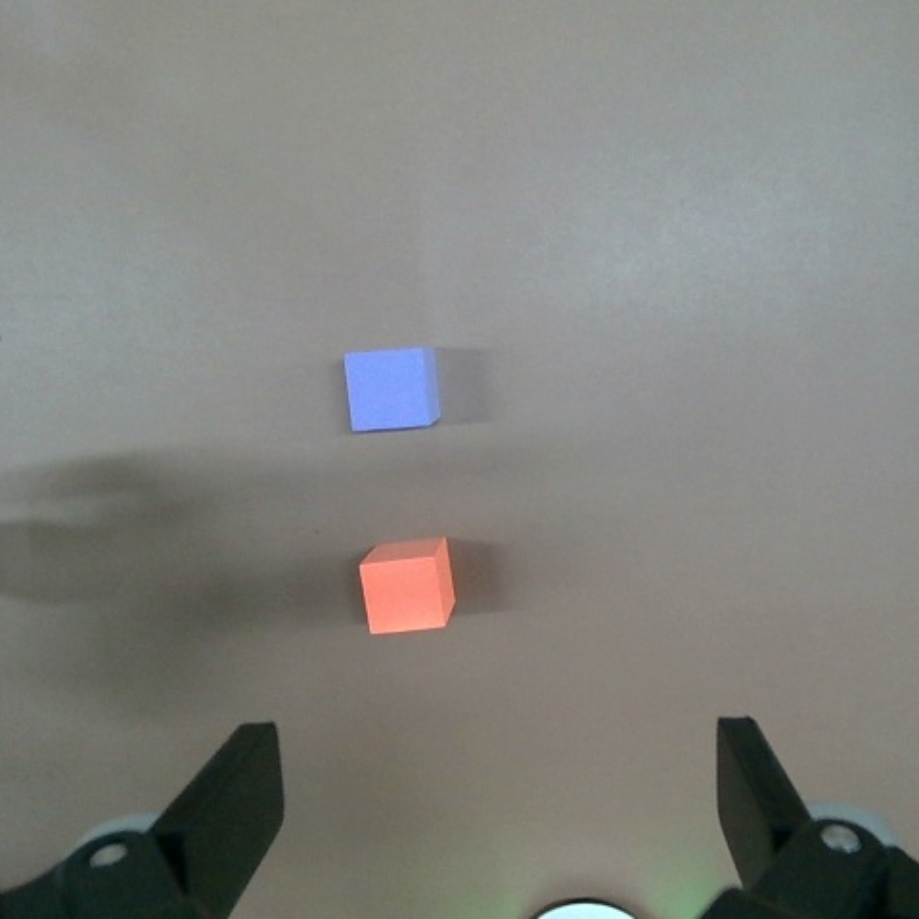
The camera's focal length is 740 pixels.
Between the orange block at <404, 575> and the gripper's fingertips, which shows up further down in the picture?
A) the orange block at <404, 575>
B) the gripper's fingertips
B)
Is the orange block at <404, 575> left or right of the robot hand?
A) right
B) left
B)
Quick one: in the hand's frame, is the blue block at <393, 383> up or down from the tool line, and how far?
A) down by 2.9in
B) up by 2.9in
B)
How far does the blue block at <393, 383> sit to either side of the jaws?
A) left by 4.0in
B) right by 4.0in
A)
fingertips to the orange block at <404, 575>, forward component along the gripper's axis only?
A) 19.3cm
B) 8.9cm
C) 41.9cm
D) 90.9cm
C)
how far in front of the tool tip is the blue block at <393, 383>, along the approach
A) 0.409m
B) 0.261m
A)
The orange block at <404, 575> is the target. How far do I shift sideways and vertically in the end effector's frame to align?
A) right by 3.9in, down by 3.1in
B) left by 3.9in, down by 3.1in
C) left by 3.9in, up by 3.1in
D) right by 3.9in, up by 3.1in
B)
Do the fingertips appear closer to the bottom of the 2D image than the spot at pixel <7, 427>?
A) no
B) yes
B)
